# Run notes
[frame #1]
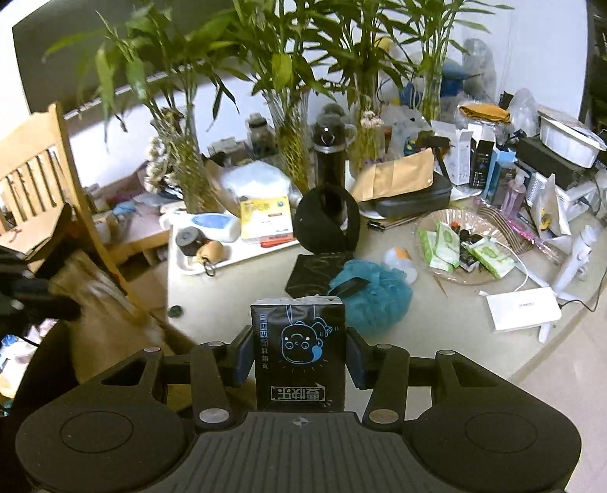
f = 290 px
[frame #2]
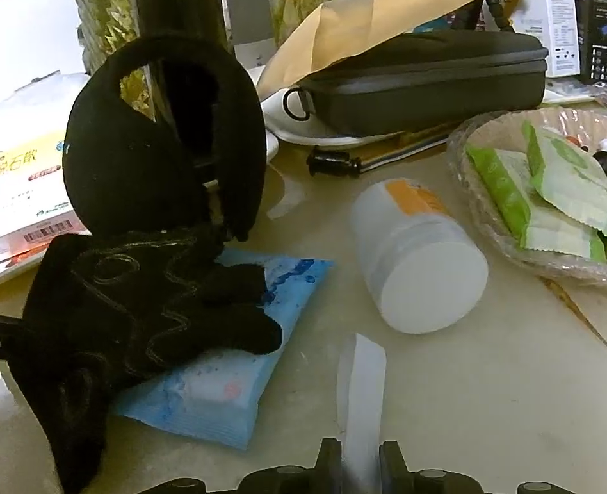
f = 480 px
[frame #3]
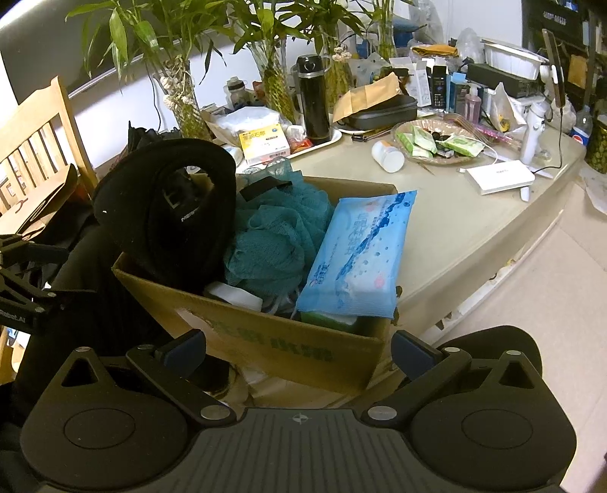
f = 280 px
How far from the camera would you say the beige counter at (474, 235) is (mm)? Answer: 433 millimeters from the camera.
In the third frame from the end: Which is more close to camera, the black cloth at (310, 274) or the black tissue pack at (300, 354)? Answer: the black tissue pack
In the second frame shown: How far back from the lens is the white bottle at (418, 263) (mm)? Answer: Looks like 206 millimeters.
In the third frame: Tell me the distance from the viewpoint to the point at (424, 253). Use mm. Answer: I'd estimate 428 millimeters.
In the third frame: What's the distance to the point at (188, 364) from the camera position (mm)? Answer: Approximately 101 millimeters.
